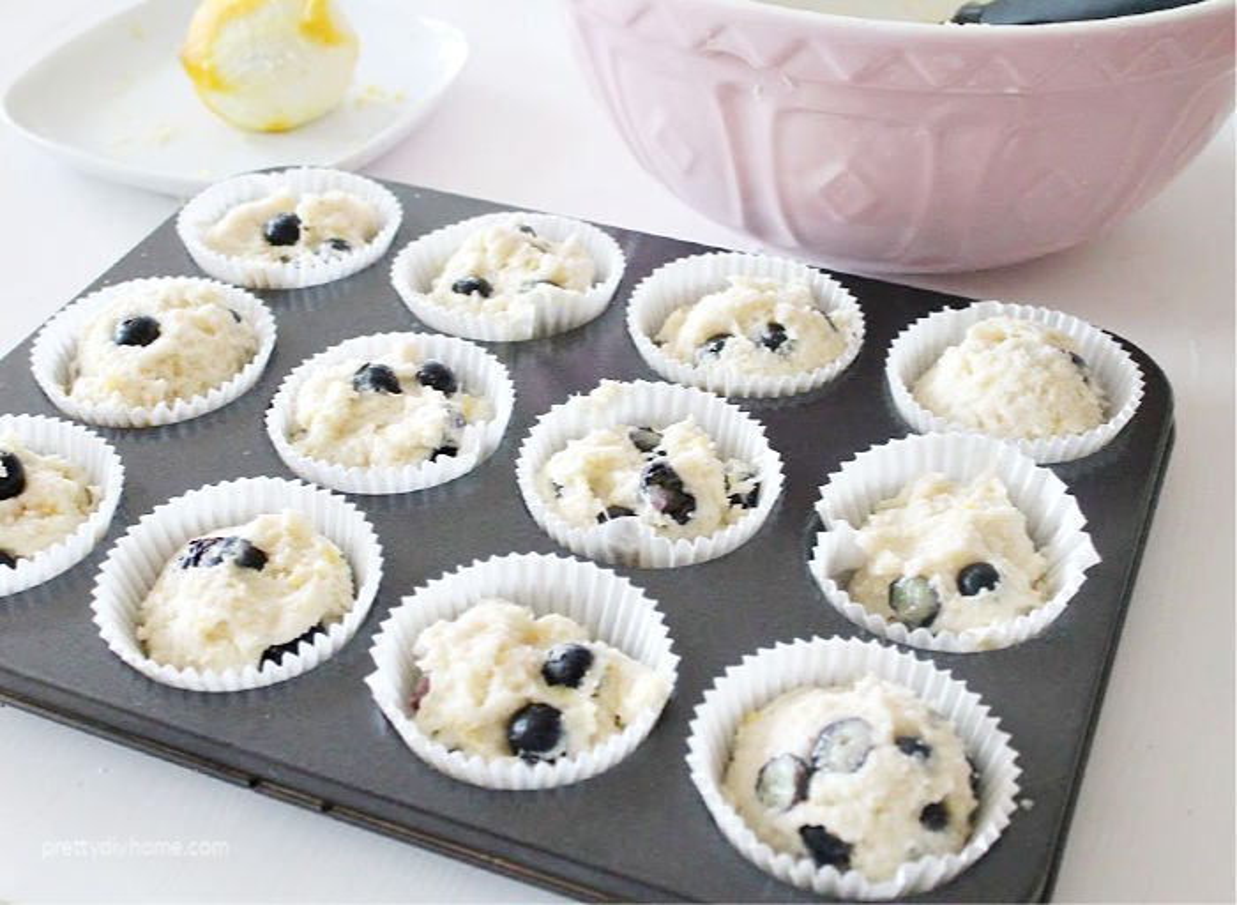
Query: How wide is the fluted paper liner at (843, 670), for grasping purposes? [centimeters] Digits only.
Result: 7.1
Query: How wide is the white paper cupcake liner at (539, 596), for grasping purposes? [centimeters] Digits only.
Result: 6.9
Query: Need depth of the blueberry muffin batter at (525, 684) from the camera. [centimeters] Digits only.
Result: 48.9
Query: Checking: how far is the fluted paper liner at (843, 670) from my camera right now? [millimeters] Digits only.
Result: 494
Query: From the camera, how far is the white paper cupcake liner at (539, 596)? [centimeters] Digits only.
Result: 52.2
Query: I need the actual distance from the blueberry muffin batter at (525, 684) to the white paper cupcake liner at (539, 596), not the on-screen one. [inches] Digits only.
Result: 1.4
